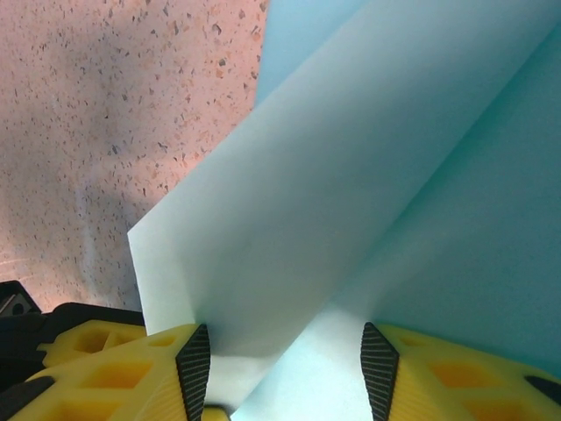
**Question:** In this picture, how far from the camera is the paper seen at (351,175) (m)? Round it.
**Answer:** Roughly 0.07 m from the viewpoint.

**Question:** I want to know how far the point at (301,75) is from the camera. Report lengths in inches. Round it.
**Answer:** Estimated at 3 in.

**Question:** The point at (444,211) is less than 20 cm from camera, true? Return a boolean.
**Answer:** true

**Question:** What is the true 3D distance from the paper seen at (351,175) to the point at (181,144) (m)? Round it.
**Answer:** Roughly 0.08 m.

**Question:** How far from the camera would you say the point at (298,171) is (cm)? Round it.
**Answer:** It's 7 cm away.

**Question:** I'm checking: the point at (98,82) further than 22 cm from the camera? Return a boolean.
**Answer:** false

